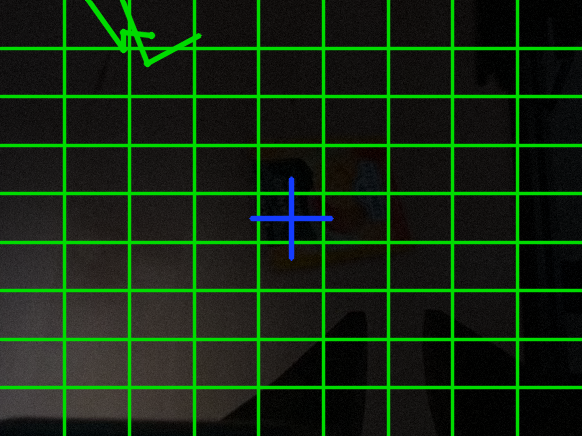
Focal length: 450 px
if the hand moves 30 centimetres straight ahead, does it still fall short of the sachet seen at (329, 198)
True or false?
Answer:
False.
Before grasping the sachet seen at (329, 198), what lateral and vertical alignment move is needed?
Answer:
1.6 centimetres to the left, 0.5 centimetres up.
